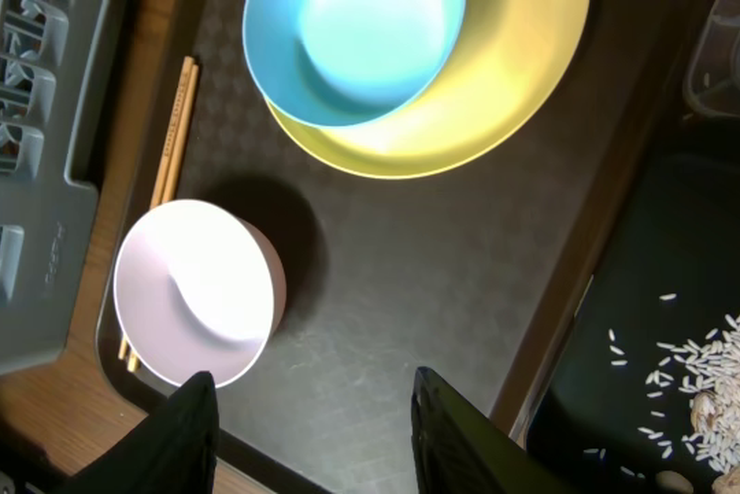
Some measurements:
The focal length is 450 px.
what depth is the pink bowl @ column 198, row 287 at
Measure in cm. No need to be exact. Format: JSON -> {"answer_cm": 33}
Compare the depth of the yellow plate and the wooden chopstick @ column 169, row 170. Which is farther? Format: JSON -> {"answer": "wooden chopstick"}
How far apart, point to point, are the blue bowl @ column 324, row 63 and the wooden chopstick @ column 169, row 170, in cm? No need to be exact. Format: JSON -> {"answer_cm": 13}
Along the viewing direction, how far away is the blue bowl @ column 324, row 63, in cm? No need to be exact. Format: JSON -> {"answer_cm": 28}
